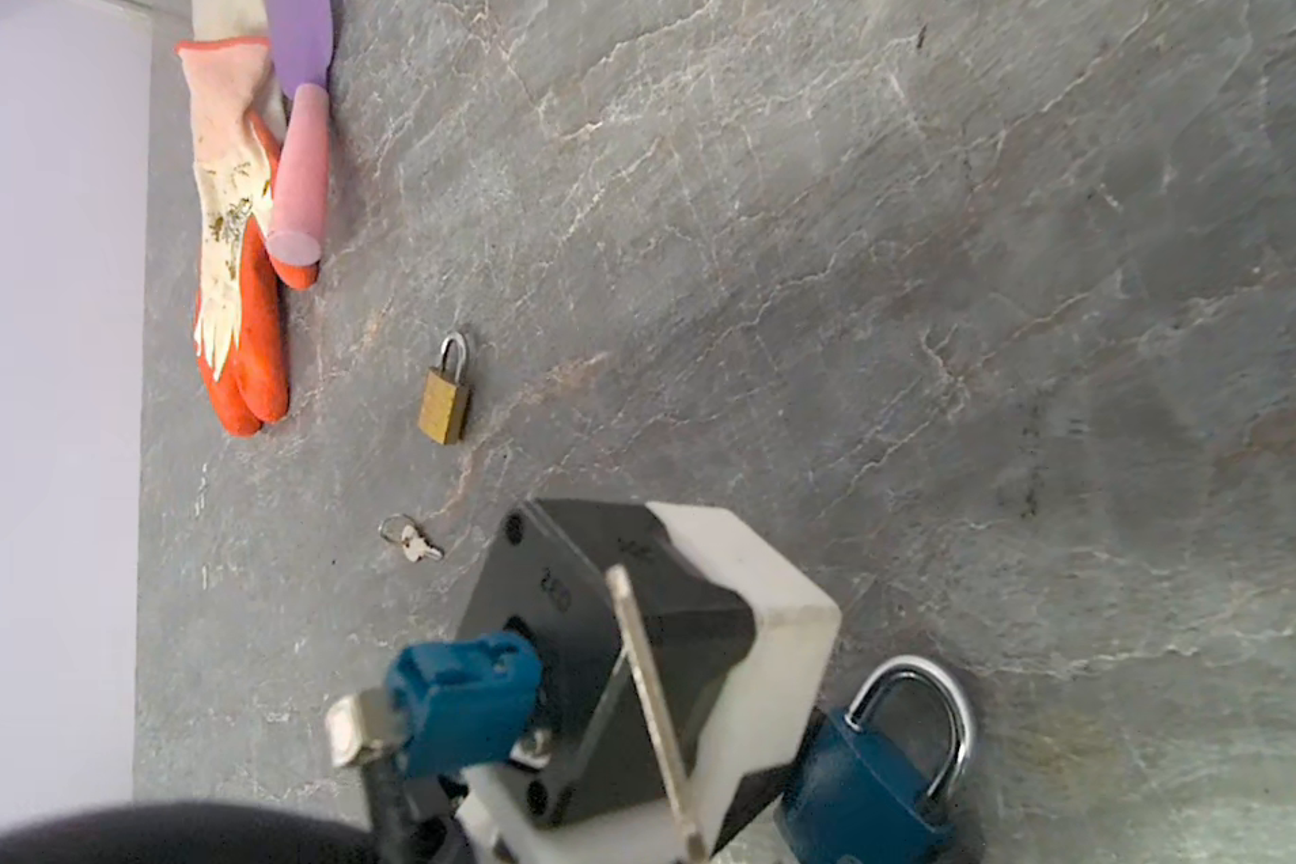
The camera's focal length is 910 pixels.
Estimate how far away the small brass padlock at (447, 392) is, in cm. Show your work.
Real span ≈ 4.7 cm
Endpoints: (439, 444), (458, 330)
Span in pixels = √((458 - 439)² + (444 - 330)²) = 116 px
Depth = focal length × real span / span in pixels = 910 × 4.7 / 116 = 36.9 cm
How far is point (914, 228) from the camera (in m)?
0.234
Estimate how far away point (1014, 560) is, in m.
0.211
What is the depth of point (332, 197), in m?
0.491
